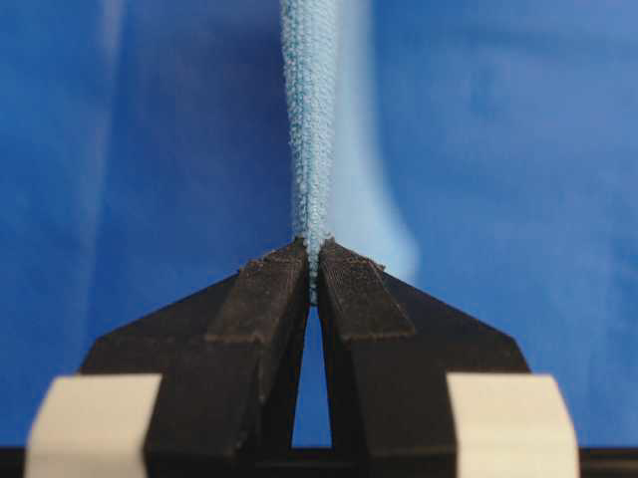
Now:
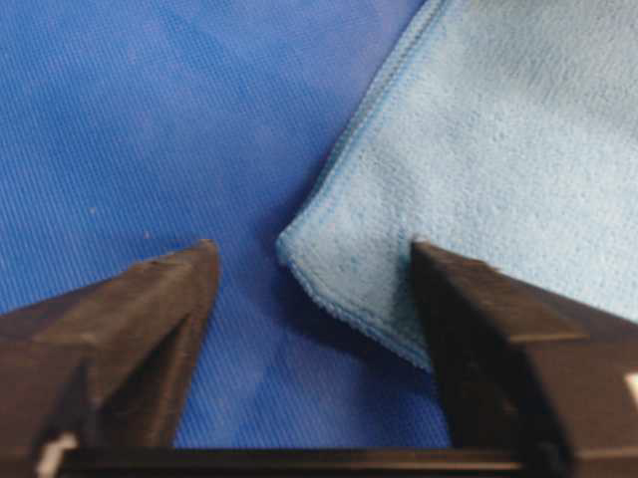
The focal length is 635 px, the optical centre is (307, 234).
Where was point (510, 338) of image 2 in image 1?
on the gripper
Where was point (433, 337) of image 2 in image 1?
on the gripper
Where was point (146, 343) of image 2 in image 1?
on the gripper
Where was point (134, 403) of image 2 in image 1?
on the gripper
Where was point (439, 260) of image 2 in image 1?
on the gripper
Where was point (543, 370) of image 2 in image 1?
on the gripper
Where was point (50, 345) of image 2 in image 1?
on the gripper
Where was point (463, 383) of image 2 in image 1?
on the gripper
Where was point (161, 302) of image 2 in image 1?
on the gripper
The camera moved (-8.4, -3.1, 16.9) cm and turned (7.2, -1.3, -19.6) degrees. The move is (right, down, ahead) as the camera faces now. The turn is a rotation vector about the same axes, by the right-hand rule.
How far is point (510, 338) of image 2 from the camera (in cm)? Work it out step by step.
In image 1: it moves with the camera, so can't triangulate
Depth: about 9.8 cm
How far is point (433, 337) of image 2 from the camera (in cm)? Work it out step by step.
In image 1: it moves with the camera, so can't triangulate
Depth: about 14.5 cm
